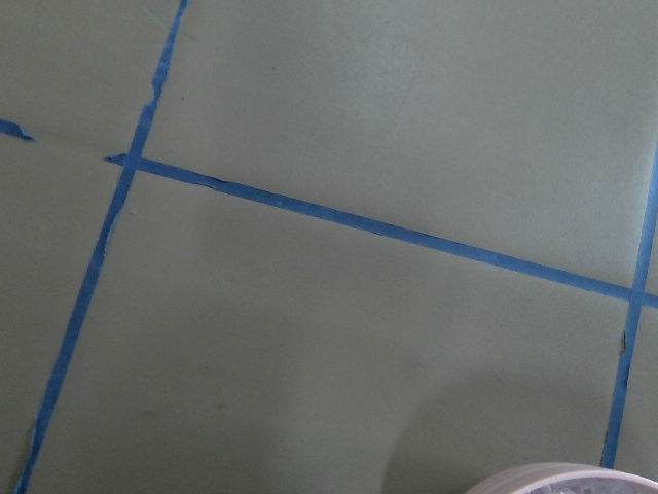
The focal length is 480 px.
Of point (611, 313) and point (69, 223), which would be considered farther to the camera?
point (611, 313)

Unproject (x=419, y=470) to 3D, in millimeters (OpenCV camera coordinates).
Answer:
(65, 164, 347)

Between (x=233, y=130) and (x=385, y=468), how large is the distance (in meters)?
0.276

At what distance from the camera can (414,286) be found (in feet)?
1.190

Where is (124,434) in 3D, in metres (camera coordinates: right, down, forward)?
(-0.144, 0.133, 0.334)

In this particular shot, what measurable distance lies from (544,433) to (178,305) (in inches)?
11.39

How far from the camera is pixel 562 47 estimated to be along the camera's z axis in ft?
1.298

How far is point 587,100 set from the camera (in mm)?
392

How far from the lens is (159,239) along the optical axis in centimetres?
35.1

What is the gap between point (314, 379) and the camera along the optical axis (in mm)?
349

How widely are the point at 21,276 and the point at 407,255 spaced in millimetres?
283

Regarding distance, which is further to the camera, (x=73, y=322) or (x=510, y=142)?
(x=510, y=142)

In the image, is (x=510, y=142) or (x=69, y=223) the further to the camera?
(x=510, y=142)

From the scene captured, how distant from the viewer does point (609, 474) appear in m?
0.257

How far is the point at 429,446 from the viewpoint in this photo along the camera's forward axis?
1.147 feet

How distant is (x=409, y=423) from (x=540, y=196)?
0.204 meters

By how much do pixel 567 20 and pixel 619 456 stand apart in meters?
0.353

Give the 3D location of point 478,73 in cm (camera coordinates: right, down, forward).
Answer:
(12.1, -14.0, 38.7)

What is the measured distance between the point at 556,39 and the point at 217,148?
0.294m

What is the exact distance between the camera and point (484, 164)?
1.242 feet

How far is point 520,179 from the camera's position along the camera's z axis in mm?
379
